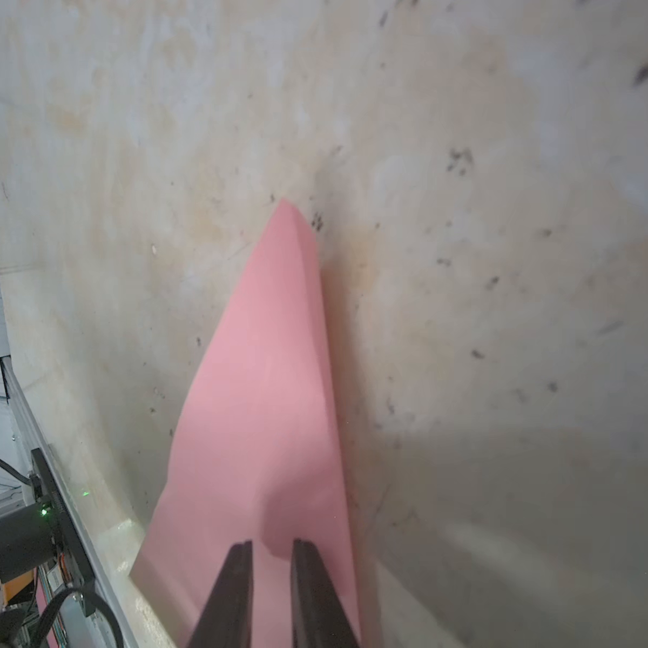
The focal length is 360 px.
(1) Straight-line distance, gripper fingertips to the thin pink paper sheet at (x=256, y=392)?
(1) 0.019 m
(2) 0.039 m
Solution: 2
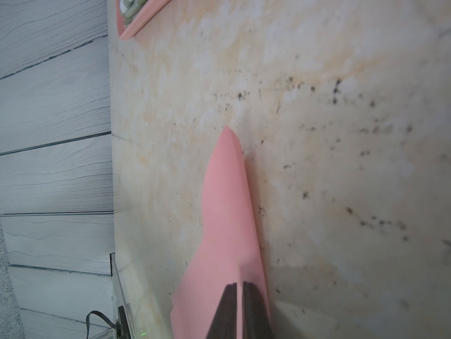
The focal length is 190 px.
(2) Straight-line distance, gripper fingertips to the paper at (x=226, y=204)?
(1) 0.027 m
(2) 0.018 m
(3) 0.040 m
(4) 0.059 m
Solution: 3
